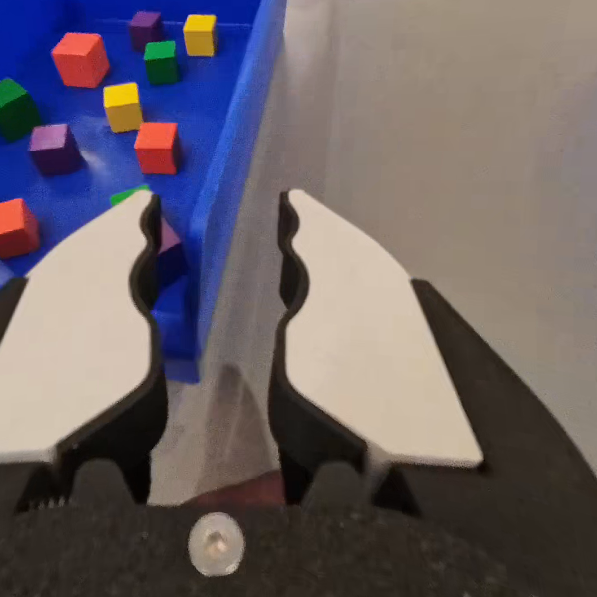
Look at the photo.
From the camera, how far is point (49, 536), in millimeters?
50 mm or so.
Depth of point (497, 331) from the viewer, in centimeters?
That's 21.4 cm.
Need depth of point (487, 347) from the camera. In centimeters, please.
Roughly 8.6 cm.
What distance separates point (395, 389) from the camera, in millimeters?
Point (395, 389) sits about 77 mm away.
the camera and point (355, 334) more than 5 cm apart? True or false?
true
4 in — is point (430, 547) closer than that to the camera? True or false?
true
